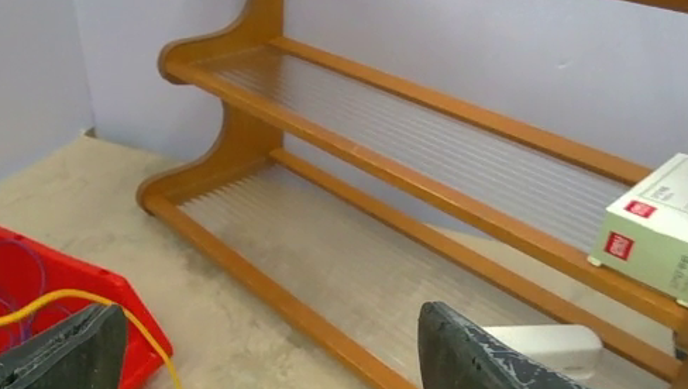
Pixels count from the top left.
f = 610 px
(1) distance the surface at (x=138, y=202) and the surface at (x=302, y=240)
(in millimeters) Roughly is fine. Reply in plain English.
Solution: The segment joining the surface at (x=138, y=202) and the surface at (x=302, y=240) has a length of 177 millimeters.
(2) In the actual world, the surface at (x=618, y=364) is how far from the surface at (x=355, y=189)? (in millimeters) Roughly is fine. Reply in plain English.
Solution: Between the surface at (x=618, y=364) and the surface at (x=355, y=189), the distance is 301 millimeters.
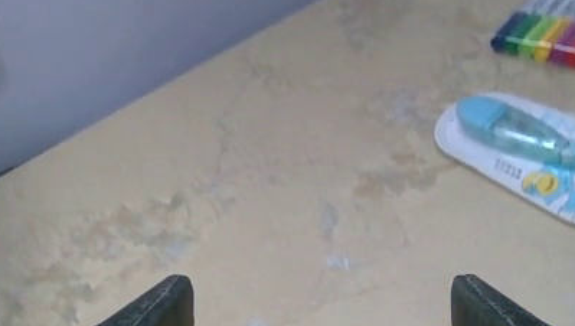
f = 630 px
(3) distance the surface at (x=108, y=299) and the surface at (x=306, y=277)
(in millimeters) Roughly is fine. Reply in plain English.
Solution: The segment joining the surface at (x=108, y=299) and the surface at (x=306, y=277) has a length of 154 millimeters.
(4) In the actual world, the surface at (x=556, y=9) is how far from the surface at (x=245, y=221)? (in millimeters) Roughly is fine. Reply in plain English.
Solution: Between the surface at (x=556, y=9) and the surface at (x=245, y=221), the distance is 296 millimeters.
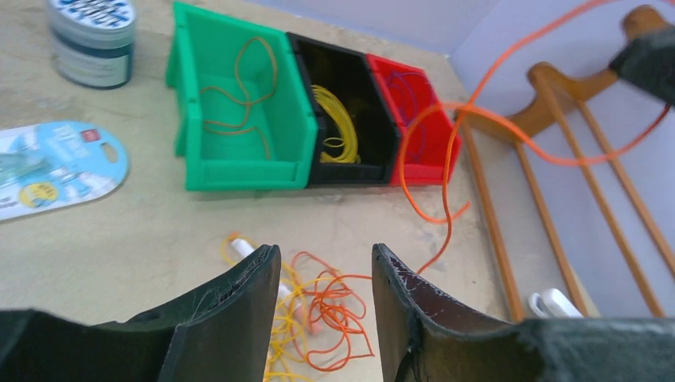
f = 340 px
(5) distance the surface at (x=445, y=87) and the surface at (x=637, y=282)
(in millimeters) Roughly is fine. Reply in plain English.
Solution: The segment joining the surface at (x=445, y=87) and the surface at (x=637, y=282) has a length of 478 millimeters.
(6) In the actual world, the surface at (x=528, y=115) is how far from the surface at (x=536, y=146)? (in millimeters) Roughly is fine. Reply in plain English.
Solution: Between the surface at (x=528, y=115) and the surface at (x=536, y=146), the distance is 72 millimeters.
